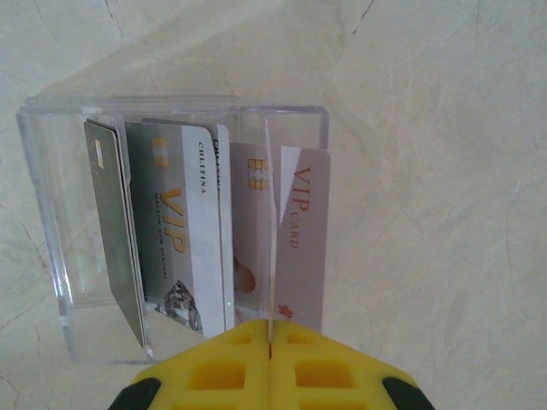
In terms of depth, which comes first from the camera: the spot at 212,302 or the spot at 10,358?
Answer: spot at 212,302
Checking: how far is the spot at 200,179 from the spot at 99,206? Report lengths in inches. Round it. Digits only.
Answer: 2
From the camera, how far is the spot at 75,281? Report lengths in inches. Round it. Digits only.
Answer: 7
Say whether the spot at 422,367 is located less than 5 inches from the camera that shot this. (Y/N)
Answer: N
